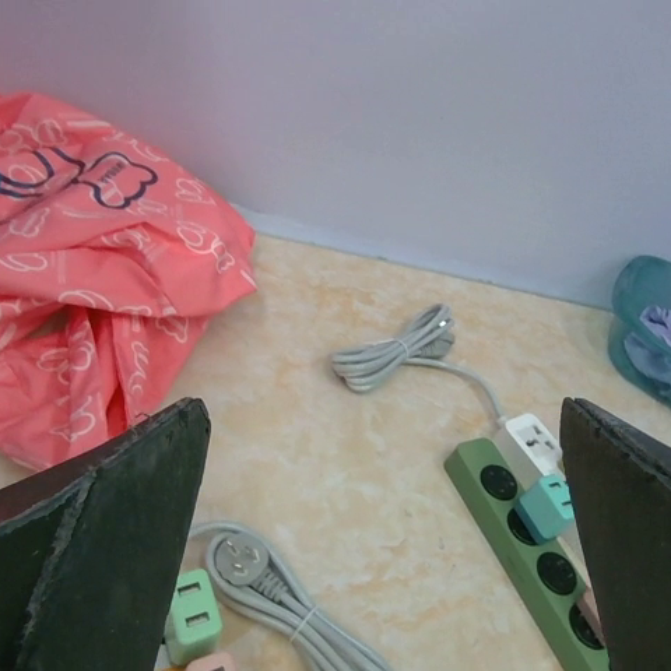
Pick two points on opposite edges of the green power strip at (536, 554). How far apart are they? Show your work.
Actual size ≈ 5.1 cm
Endpoints: (507, 572), (557, 542)
Apparent size = √((557 − 507)² + (572 − 542)²) = 58 px
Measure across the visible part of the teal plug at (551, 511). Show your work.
Actual size ≈ 4.0 cm
Endpoints: (531, 488), (565, 527)
Apparent size = √((565 − 531)² + (527 − 488)²) = 52 px
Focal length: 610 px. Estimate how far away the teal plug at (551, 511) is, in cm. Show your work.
Distance from the camera = focal length × actual size / apparent size = 610 × 4.0 / 52 = 46.9 cm
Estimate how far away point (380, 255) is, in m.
0.796
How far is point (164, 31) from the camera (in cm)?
59.8
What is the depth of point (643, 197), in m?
0.807
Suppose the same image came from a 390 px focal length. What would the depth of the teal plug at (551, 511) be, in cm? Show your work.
Distance from the camera = focal length × actual size / apparent size = 390 × 4.0 / 52 = 30.0 cm
